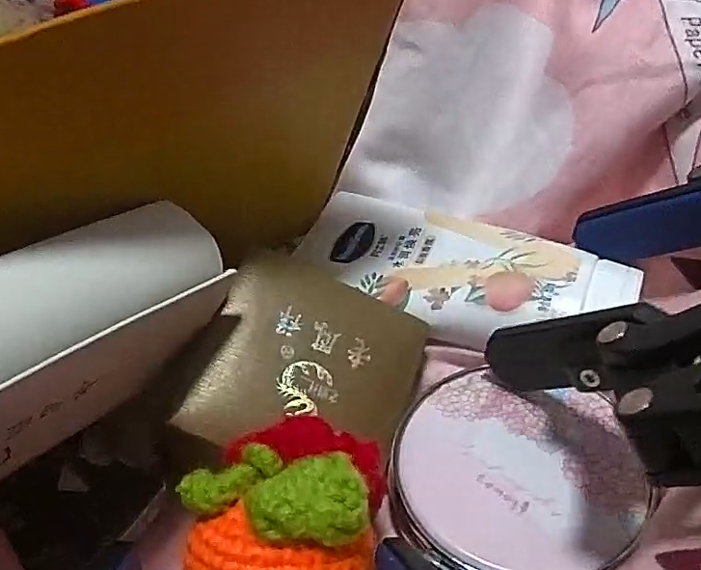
Determine whether point 16,339 is positioned farther from the camera than point 172,533. Reply YES or NO.

NO

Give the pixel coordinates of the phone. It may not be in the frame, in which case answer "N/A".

N/A

Does the photo show a round pink compact? Reply YES or NO.

YES

